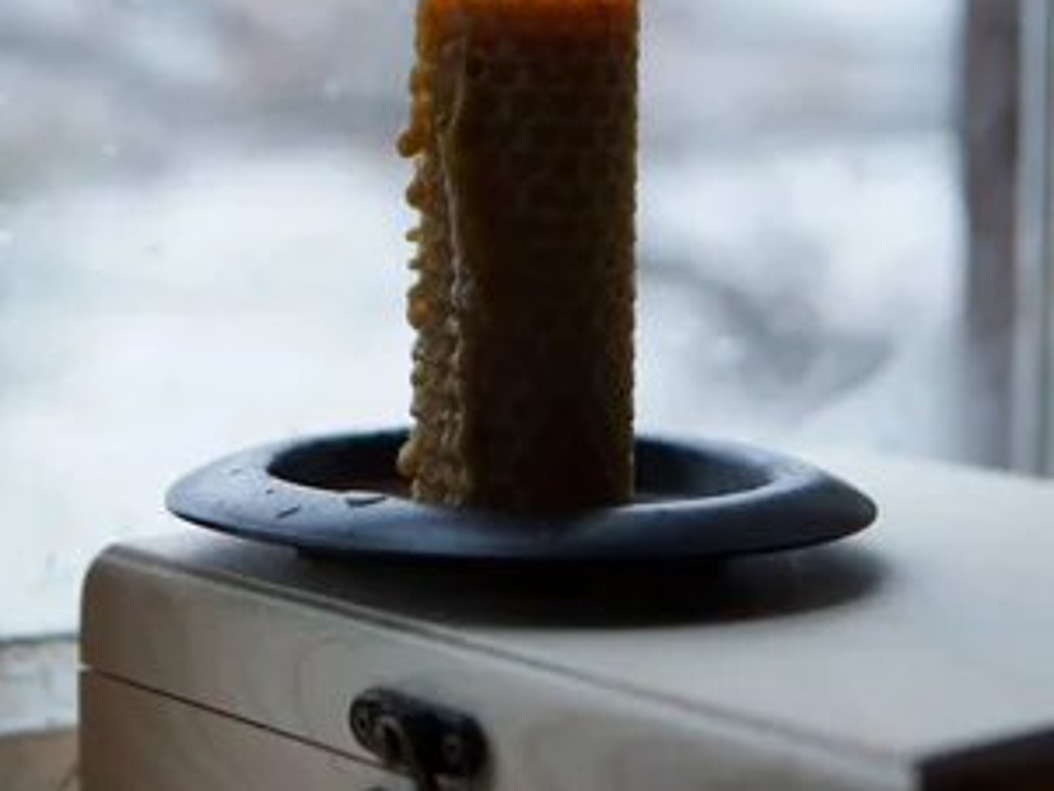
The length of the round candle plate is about 0.106 m.
